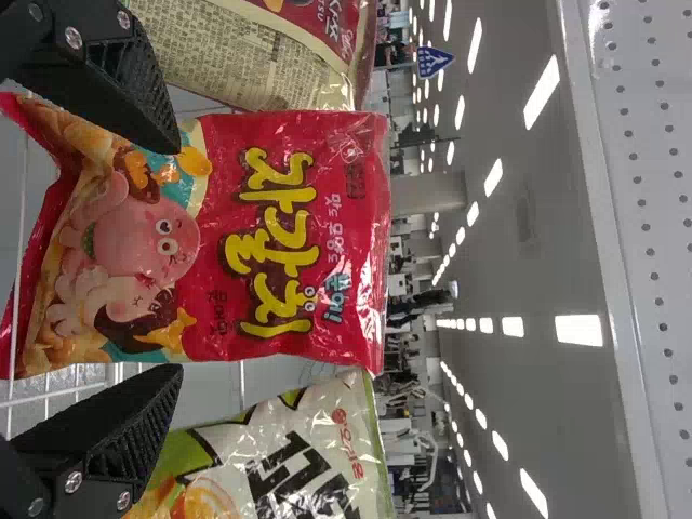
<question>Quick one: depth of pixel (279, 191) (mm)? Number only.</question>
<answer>260</answer>
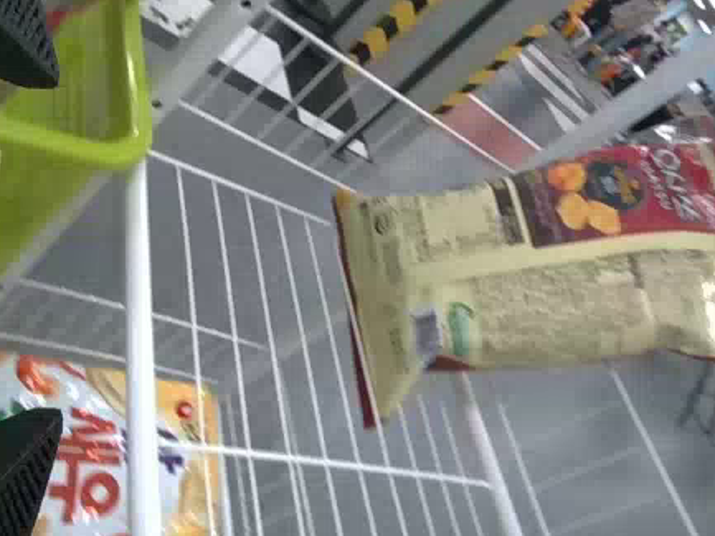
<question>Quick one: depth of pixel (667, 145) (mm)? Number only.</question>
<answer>402</answer>
